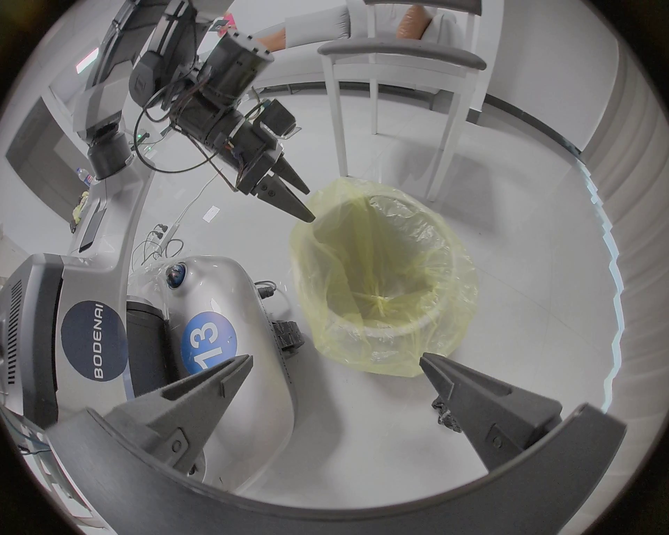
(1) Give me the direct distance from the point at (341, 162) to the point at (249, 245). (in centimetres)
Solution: 43.6 cm.
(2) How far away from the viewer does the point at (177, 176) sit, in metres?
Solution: 0.962 m.
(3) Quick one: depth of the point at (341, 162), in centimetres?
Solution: 58.5 cm.
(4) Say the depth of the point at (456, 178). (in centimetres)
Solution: 57.2 cm.
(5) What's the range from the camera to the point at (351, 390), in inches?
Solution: 14.8 in.
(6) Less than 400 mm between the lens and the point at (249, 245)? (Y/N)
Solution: N.
